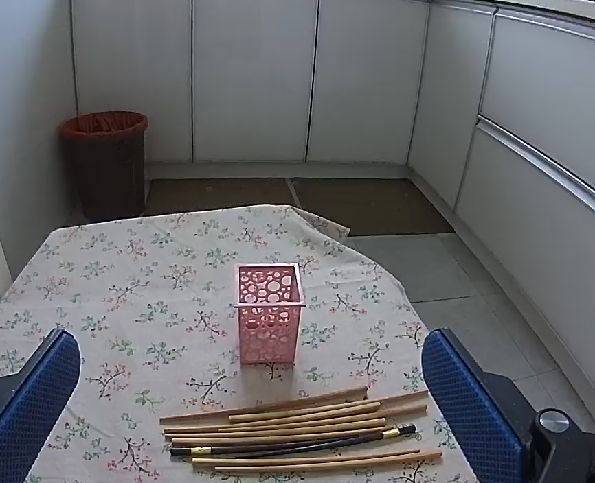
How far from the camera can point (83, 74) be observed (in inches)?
45.76

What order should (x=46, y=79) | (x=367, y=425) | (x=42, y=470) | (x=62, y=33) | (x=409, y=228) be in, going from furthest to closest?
(x=409, y=228), (x=62, y=33), (x=46, y=79), (x=367, y=425), (x=42, y=470)

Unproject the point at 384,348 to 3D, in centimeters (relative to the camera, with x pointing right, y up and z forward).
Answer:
(11.5, -13.9, 53.5)

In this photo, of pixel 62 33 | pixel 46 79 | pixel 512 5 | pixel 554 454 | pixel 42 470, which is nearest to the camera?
pixel 554 454

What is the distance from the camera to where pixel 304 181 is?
153.7 cm

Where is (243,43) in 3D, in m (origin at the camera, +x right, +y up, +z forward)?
(-0.160, 0.622, 1.222)

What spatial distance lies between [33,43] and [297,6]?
795mm

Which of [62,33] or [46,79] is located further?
[62,33]

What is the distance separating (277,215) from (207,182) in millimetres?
751

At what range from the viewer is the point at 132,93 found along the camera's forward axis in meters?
1.24

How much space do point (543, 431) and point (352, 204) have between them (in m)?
1.38

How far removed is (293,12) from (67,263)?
1.02 m

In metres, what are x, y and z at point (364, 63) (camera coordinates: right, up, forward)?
(0.236, 0.593, 1.326)

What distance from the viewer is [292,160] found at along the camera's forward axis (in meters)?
1.49

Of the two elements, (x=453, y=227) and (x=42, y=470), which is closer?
(x=42, y=470)

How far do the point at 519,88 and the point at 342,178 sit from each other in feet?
2.62

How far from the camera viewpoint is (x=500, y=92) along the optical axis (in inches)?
38.40

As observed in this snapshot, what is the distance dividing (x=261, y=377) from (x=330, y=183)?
113.8 centimetres

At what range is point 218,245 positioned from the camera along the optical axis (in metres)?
0.69

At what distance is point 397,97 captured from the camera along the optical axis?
141.3 cm

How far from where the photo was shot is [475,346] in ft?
2.97

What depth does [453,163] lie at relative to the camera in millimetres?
1246
